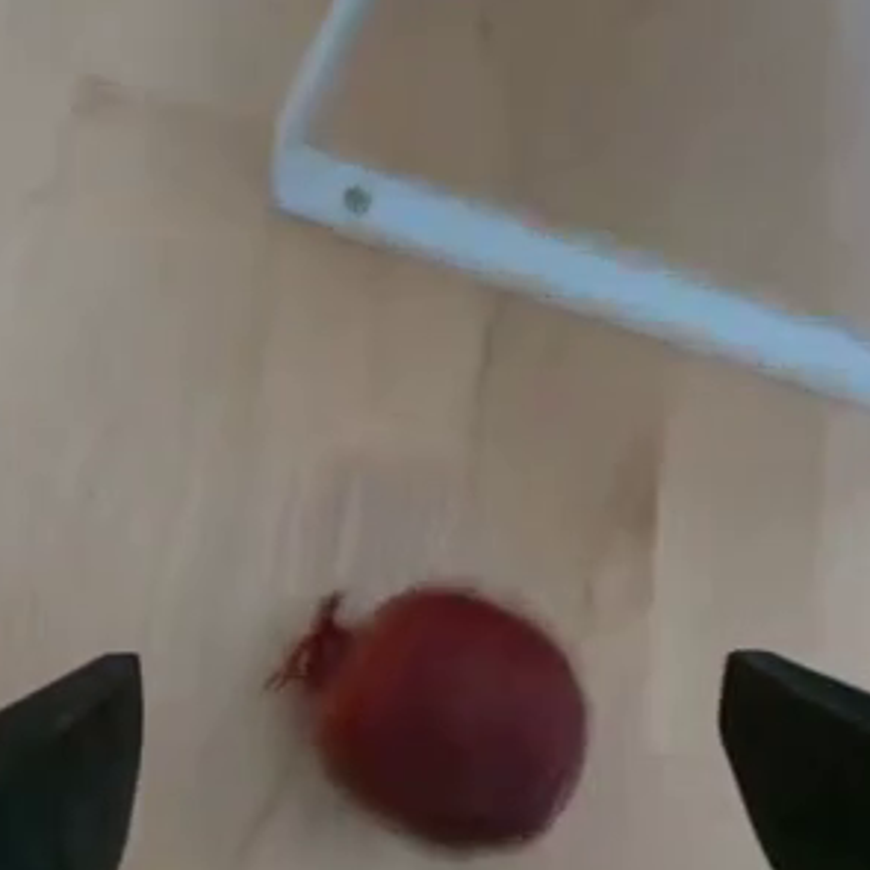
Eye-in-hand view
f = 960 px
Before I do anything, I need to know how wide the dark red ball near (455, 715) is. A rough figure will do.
4 cm.
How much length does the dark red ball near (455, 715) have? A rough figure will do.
5 cm.
